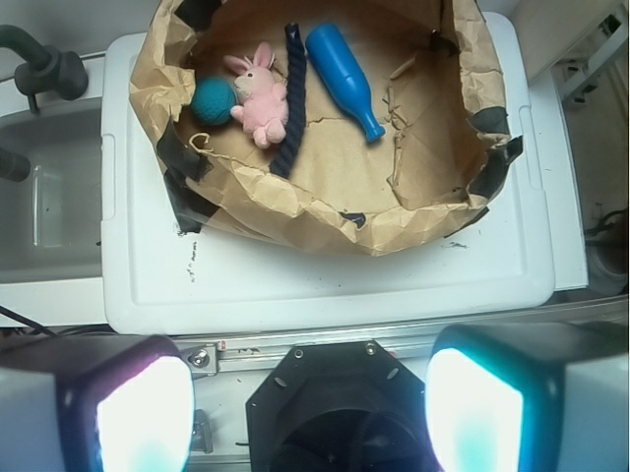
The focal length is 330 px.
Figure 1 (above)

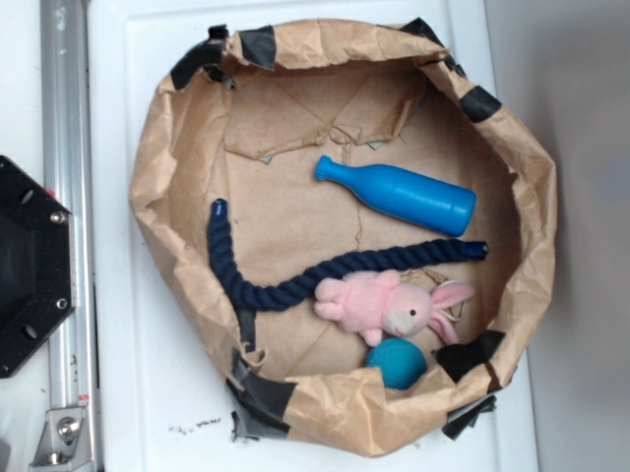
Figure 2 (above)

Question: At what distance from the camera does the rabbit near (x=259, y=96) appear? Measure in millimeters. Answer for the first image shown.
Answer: 267 mm

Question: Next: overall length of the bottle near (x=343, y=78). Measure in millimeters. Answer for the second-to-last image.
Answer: 113 mm

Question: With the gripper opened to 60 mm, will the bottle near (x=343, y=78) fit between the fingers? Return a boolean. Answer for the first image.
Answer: True

